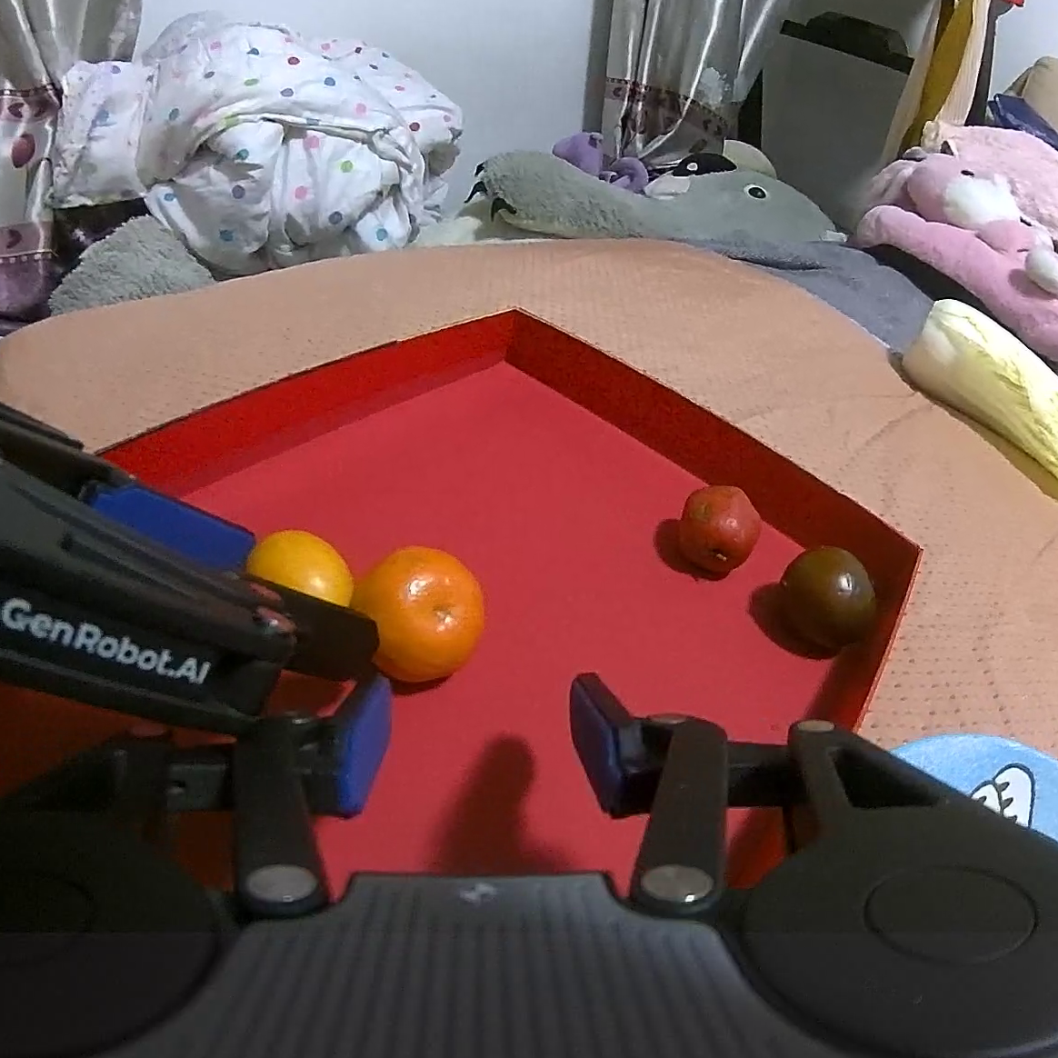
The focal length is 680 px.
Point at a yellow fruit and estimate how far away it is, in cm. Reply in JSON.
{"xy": [300, 566], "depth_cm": 19.1}
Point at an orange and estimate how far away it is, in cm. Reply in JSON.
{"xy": [421, 612], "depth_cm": 18.4}
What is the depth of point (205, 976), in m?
0.042
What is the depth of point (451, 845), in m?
0.165
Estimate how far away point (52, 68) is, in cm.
58.6
